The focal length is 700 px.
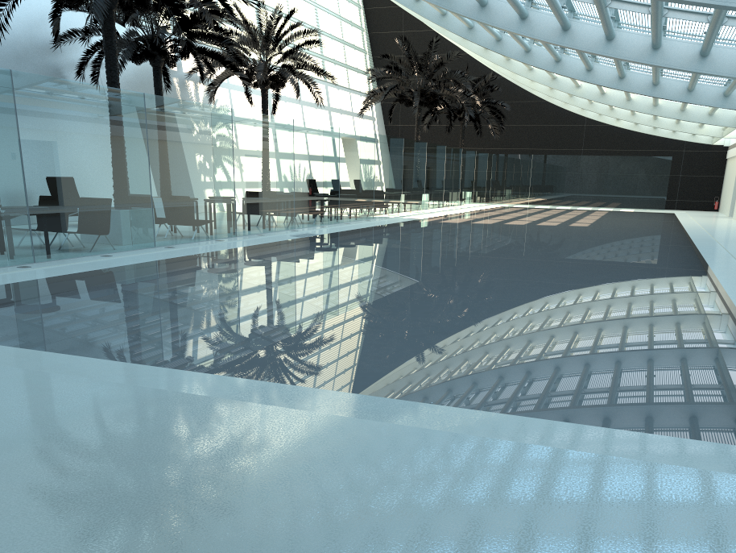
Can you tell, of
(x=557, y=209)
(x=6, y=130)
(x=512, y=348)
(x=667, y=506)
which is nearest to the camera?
(x=667, y=506)

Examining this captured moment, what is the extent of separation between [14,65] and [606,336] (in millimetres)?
17400

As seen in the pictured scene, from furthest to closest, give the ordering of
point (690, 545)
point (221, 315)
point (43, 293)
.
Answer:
point (43, 293) > point (221, 315) > point (690, 545)

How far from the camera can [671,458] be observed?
363 cm

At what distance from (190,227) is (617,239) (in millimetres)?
10700

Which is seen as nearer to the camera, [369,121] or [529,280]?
[529,280]

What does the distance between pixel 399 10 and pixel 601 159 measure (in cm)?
1425

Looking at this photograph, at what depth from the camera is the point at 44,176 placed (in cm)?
1099

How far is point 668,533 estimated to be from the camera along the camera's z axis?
2751mm

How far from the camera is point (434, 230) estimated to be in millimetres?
20234

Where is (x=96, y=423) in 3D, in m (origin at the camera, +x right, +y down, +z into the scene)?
(-1.55, 0.83, 3.93)

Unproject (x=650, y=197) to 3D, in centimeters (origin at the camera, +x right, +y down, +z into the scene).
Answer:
(1470, -404, 3765)

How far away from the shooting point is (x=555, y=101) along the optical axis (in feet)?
130

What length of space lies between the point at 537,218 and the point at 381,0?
821 inches

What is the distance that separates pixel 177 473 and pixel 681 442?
9.15 ft

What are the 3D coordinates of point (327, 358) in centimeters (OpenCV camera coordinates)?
(-33, 66, 569)

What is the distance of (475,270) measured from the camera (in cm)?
1154

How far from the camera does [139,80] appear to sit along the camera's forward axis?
76.6 feet

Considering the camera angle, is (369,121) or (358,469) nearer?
(358,469)

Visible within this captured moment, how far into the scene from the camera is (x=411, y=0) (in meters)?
23.5

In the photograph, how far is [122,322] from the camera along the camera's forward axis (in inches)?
273

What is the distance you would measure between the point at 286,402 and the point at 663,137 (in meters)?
38.3

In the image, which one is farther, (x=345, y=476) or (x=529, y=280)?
(x=529, y=280)
